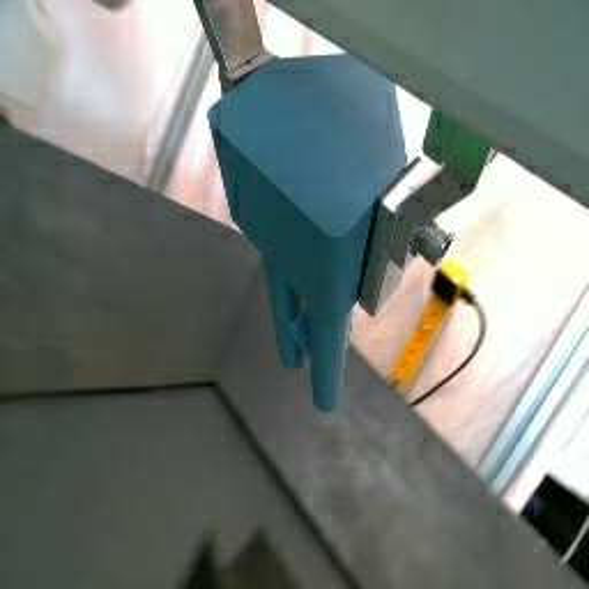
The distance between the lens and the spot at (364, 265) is 5in.
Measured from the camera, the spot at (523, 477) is 21in away.
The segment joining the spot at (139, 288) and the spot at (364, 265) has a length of 16in.
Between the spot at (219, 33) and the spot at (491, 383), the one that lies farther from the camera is the spot at (491, 383).
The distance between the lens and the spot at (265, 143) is 5in.
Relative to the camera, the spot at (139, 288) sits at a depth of 19in.
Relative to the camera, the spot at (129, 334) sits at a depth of 18in.
